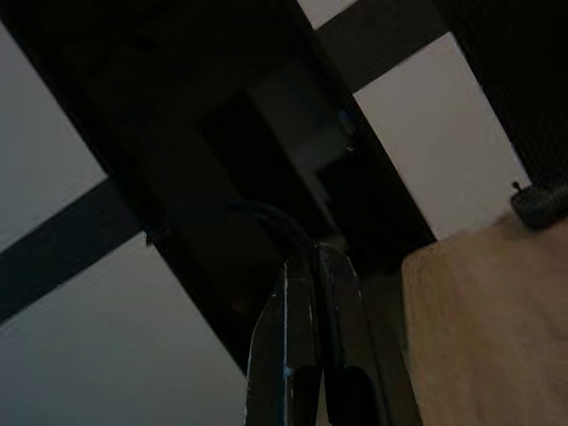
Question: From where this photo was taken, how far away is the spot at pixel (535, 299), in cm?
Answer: 33.5

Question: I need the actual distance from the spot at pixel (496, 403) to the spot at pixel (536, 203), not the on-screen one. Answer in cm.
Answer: 26.8

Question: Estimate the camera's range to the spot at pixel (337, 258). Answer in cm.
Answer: 9.1

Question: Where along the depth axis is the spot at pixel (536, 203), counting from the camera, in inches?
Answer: 16.9

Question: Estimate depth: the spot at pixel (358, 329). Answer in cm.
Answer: 7.0

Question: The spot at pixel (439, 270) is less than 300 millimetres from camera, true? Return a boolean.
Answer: False

